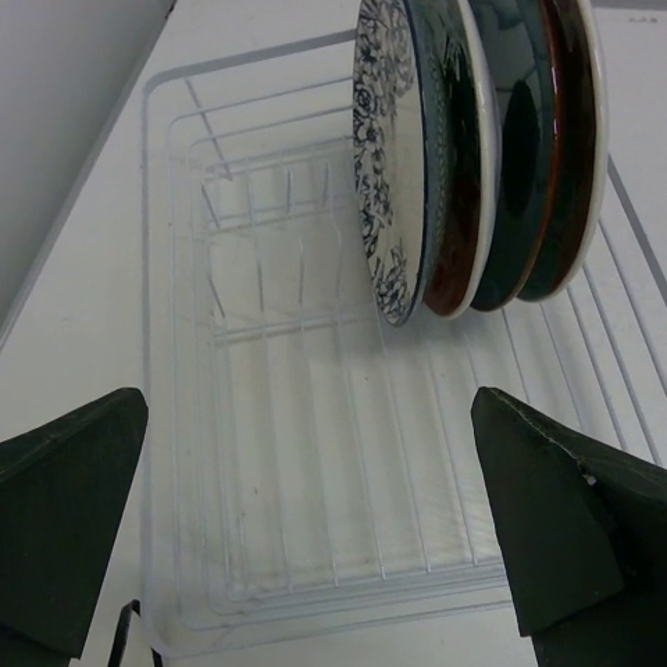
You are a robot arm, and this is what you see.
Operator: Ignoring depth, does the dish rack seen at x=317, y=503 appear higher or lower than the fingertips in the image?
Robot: In the image, the dish rack seen at x=317, y=503 appears lower than the fingertips.
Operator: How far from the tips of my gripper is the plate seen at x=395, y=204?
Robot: Something like 9.8in.
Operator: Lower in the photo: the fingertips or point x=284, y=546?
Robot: In the photo, point x=284, y=546 appears lower than the fingertips.
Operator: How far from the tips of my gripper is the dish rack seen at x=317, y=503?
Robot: Something like 10.0in.
